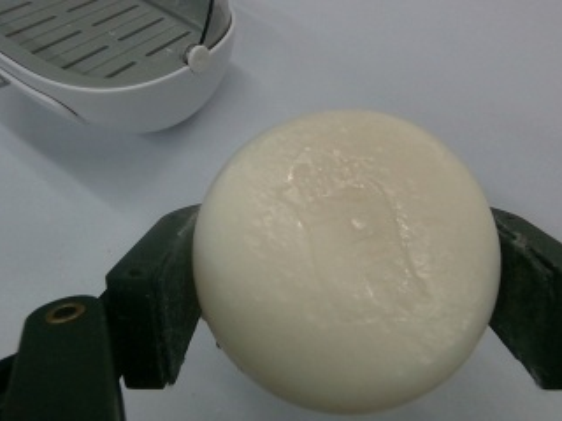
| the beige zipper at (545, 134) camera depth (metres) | beige zipper not found |
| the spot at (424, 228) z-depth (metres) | 0.072 |
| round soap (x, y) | (348, 264) |
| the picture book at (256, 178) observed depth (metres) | not visible |
